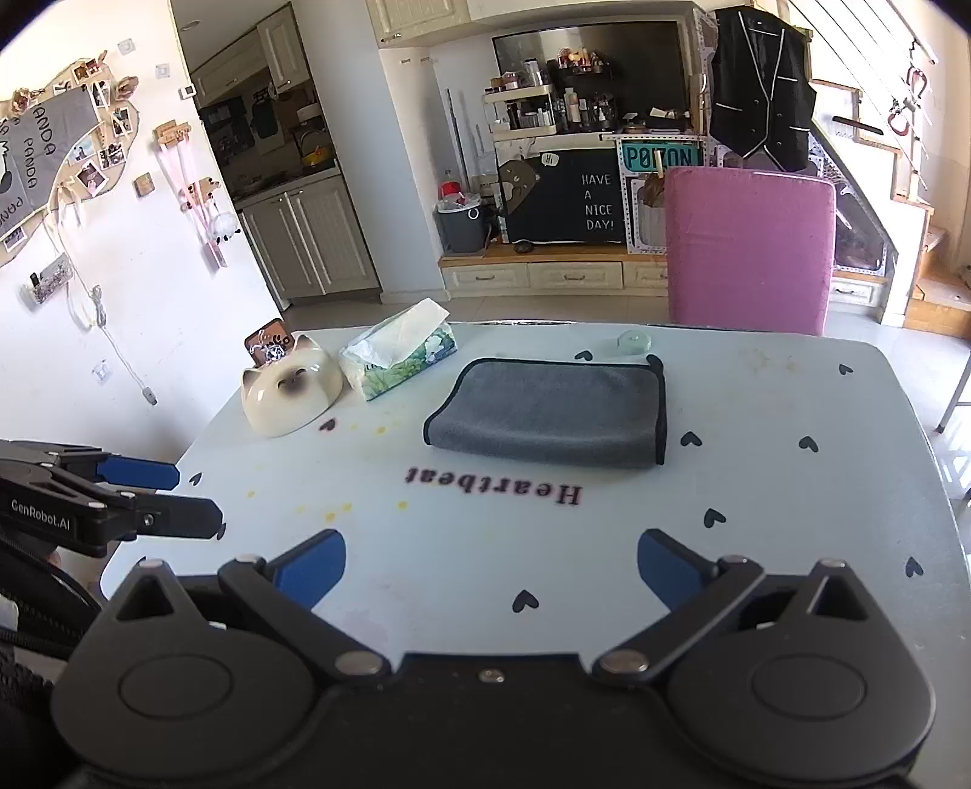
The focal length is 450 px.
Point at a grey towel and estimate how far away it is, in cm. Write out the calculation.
Pixel: (521, 409)
Edges: (432, 414), (665, 411)
Span in pixels = √((665 − 432)² + (414 − 411)²) = 233 px
Actual span ≈ 29.9 cm
Distance from the camera = focal length × actual span / span in pixels = 450 × 29.9 / 233 = 57.7 cm
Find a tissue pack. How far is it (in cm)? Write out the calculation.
Pixel: (416, 338)
Edges: (347, 377), (445, 321)
Span in pixels = √((445 − 347)² + (377 − 321)²) = 113 px
Actual span ≈ 17.6 cm
Distance from the camera = focal length × actual span / span in pixels = 450 × 17.6 / 113 = 70.1 cm
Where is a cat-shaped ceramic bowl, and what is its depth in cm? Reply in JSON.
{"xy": [288, 392], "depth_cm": 63.9}
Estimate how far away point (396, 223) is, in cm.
226.1
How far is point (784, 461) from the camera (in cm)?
45.3
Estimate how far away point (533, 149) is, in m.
1.859
